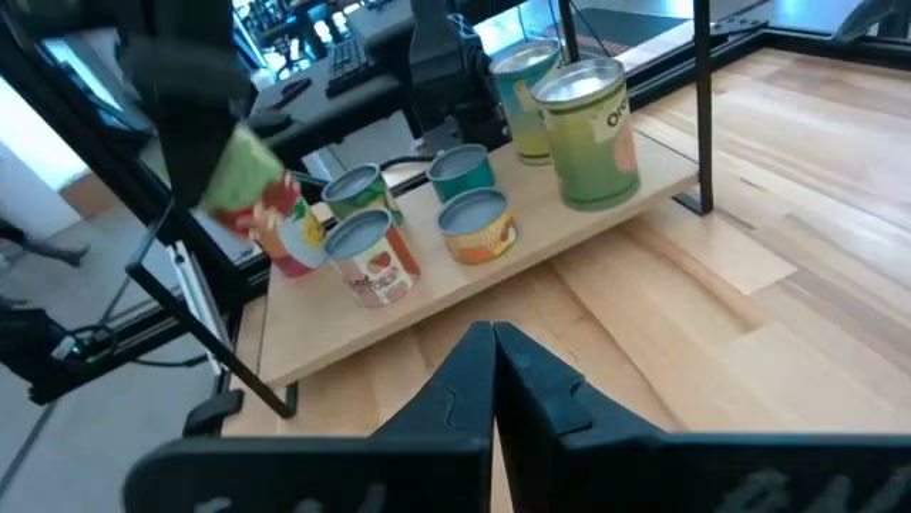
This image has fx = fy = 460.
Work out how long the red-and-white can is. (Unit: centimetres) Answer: 8.4 cm.
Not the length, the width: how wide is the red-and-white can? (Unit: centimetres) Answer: 5.6 cm.
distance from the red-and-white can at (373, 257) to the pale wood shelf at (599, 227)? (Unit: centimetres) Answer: 18.5 cm.
